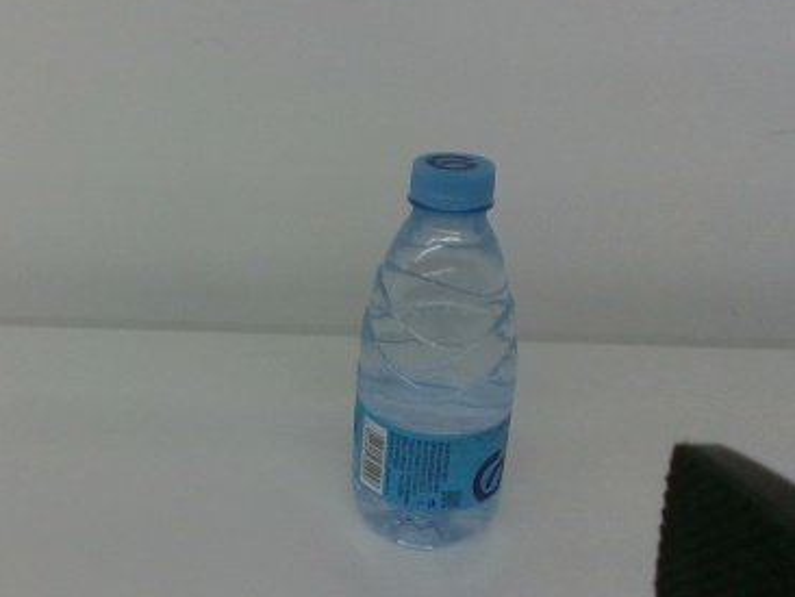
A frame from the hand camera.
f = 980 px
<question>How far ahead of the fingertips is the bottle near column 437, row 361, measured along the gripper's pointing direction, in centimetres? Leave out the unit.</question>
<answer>23.9</answer>
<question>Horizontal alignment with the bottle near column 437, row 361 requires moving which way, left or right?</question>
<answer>right</answer>
